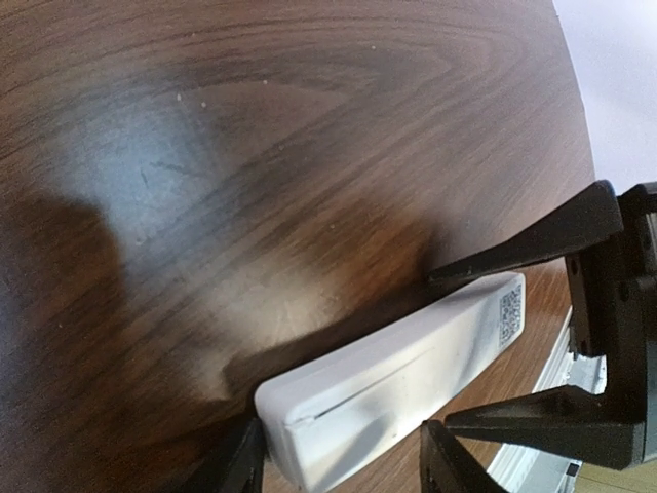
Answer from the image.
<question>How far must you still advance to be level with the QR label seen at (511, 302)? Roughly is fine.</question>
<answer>7 cm from the fingertips.</answer>
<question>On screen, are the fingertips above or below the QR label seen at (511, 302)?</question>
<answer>In the 2D image, the fingertips are below the QR label seen at (511, 302).</answer>
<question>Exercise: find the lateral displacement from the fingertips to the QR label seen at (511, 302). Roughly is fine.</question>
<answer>It comes to 8 cm right.</answer>
